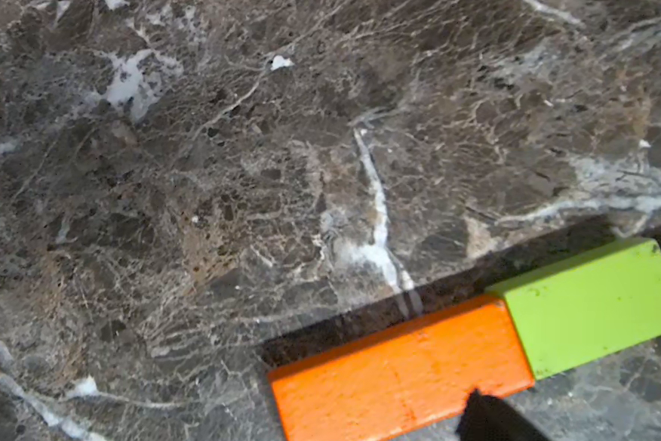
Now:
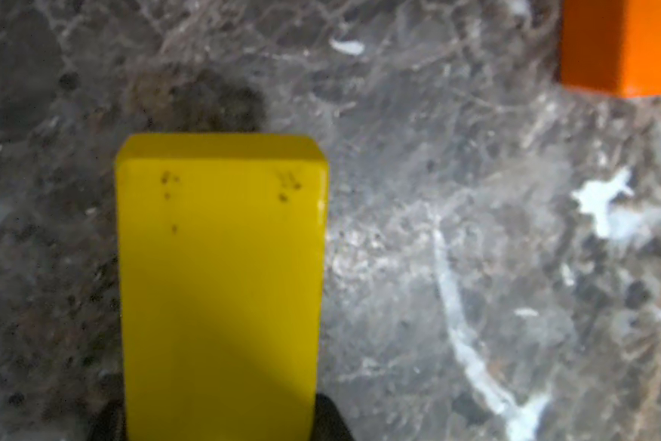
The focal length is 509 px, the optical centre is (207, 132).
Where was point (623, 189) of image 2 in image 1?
out of view
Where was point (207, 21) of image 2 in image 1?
out of view
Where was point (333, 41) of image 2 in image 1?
out of view
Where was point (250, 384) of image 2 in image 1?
out of view
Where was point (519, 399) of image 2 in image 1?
out of view
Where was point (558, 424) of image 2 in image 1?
out of view
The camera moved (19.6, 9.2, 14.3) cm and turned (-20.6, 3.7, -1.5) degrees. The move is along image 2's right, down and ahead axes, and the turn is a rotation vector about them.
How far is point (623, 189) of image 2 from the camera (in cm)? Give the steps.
In image 1: out of view, so can't triangulate
Depth ≈ 9.9 cm
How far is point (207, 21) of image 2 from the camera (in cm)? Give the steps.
In image 1: out of view, so can't triangulate
Depth ≈ 8.9 cm
